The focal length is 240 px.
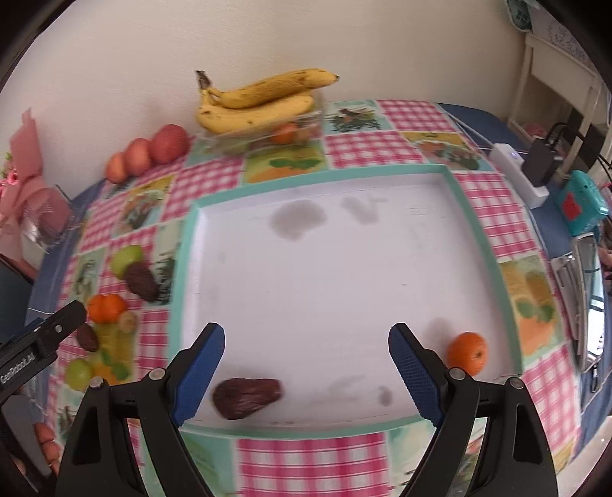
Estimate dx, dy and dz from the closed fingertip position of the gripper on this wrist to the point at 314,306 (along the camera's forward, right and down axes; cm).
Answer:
(6.8, 0.7, 0.1)

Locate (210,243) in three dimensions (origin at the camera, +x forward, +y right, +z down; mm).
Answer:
(244, -104, -21)

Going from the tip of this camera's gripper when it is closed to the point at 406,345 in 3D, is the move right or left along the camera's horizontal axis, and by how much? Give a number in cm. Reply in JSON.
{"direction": "right", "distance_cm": 4.2}

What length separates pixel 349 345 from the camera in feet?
0.584

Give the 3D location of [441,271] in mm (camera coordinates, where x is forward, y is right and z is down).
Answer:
(192, 127, 8)

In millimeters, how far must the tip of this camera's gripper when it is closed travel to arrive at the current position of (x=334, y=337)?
63

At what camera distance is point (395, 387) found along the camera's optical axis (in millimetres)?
157

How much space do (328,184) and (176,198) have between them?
22.3cm

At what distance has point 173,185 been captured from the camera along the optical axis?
317 millimetres

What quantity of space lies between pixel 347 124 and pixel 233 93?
0.189 metres

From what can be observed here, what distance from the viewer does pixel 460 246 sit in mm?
200

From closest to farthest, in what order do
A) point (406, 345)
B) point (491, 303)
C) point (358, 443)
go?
point (406, 345), point (358, 443), point (491, 303)

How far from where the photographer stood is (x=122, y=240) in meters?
0.284

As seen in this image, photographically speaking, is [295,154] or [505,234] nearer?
[505,234]

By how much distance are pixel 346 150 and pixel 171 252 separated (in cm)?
26.3

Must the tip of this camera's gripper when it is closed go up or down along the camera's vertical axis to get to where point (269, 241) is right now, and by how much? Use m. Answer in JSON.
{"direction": "up", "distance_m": 0.057}

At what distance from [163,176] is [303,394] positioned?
0.402 meters

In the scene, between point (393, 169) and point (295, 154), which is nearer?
point (393, 169)

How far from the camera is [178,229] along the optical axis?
26.9cm

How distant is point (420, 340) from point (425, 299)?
0.118ft

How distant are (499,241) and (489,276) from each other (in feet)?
0.228

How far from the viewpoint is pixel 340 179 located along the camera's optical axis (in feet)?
0.767

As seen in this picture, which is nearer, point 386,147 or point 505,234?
point 505,234

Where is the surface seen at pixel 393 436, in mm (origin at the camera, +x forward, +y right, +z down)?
(138, 70, 137)

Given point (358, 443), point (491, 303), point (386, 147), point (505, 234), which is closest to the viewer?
point (358, 443)

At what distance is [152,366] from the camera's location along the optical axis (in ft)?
0.628

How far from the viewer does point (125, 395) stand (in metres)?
0.054
